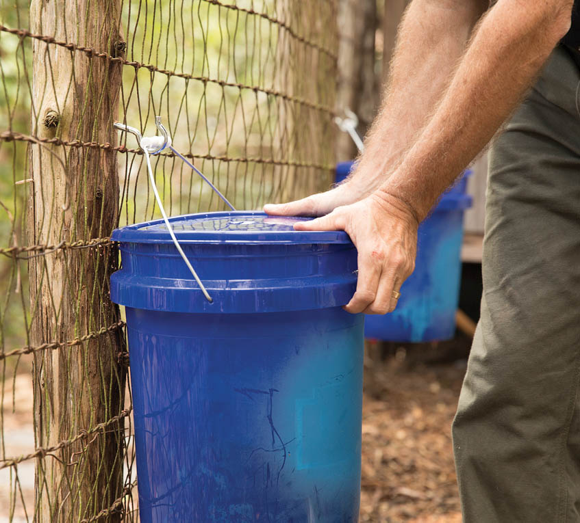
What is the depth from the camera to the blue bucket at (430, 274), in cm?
311.1
